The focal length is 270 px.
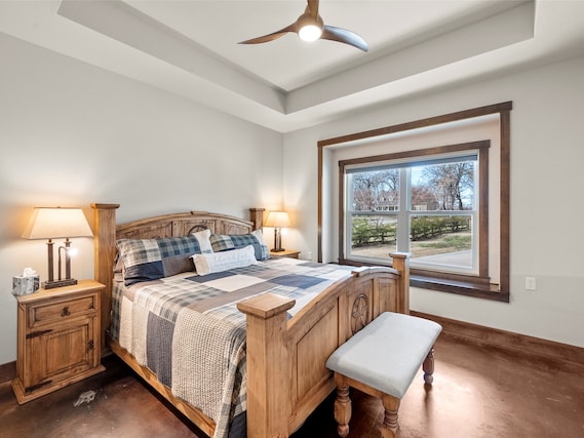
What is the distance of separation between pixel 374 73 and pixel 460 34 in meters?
0.80

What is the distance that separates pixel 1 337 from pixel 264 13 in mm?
3236

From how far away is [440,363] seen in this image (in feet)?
7.53

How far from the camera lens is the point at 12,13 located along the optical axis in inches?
78.3

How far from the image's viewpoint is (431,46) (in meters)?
2.47

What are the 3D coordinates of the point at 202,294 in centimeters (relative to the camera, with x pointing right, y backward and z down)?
(-62, -195, 53)

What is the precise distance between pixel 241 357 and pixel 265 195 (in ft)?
10.3

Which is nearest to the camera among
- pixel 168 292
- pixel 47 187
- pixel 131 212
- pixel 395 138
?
pixel 168 292

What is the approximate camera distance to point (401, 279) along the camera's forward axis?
7.91 feet

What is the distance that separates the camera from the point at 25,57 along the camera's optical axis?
2.26 m

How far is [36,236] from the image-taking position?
2.04 meters

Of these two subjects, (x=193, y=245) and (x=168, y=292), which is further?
(x=193, y=245)

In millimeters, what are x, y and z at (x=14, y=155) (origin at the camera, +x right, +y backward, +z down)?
(-2133, -2222, -492)

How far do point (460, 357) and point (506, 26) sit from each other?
2.81 metres

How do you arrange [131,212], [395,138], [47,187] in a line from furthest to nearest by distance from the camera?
[395,138]
[131,212]
[47,187]

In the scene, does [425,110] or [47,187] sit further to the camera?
[425,110]

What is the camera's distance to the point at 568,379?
2014 mm

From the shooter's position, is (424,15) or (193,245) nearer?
(424,15)

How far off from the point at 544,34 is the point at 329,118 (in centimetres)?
230

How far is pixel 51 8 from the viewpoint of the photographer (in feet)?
6.35

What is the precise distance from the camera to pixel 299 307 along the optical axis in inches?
64.4

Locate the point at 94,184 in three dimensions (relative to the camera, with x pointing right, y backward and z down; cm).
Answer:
(-181, -261, -32)

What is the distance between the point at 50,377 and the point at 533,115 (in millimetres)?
4491
